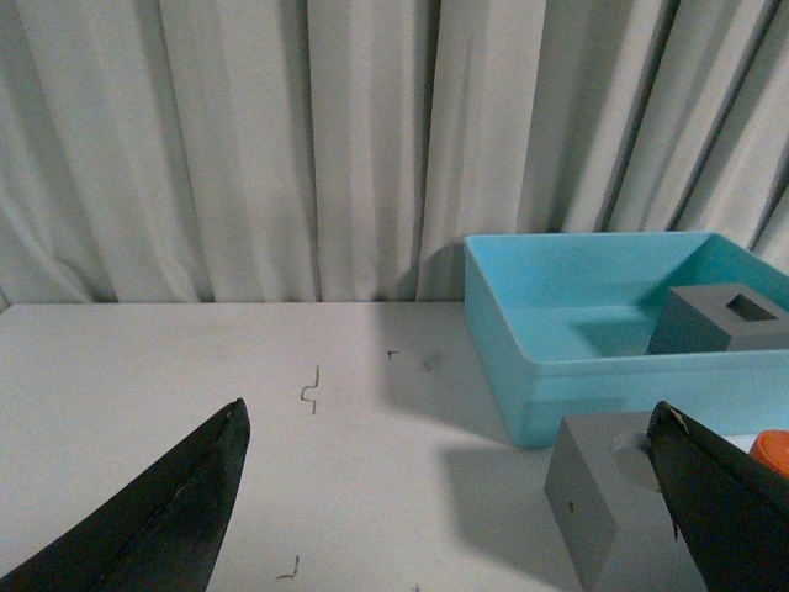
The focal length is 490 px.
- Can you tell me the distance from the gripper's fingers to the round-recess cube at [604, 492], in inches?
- It measures 9.6 in.
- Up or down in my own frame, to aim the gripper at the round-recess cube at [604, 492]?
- It's down.
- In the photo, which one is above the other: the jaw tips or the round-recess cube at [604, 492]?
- In the photo, the jaw tips are above the round-recess cube at [604, 492].
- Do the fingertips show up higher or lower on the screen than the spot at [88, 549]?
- In the picture, the fingertips appear higher than the spot at [88, 549].
